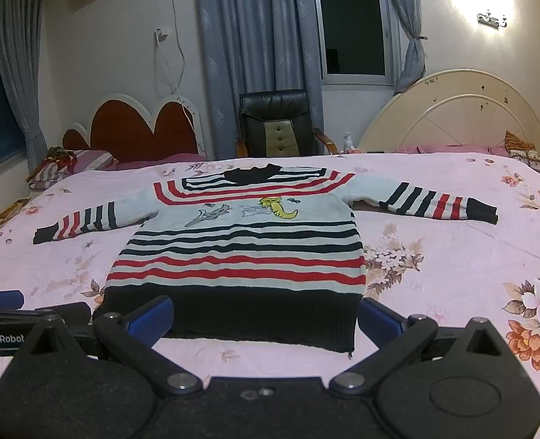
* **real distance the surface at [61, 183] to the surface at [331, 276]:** 38.5 inches
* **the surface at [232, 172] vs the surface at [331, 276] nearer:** The surface at [331, 276]
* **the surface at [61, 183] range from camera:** 32.6 inches
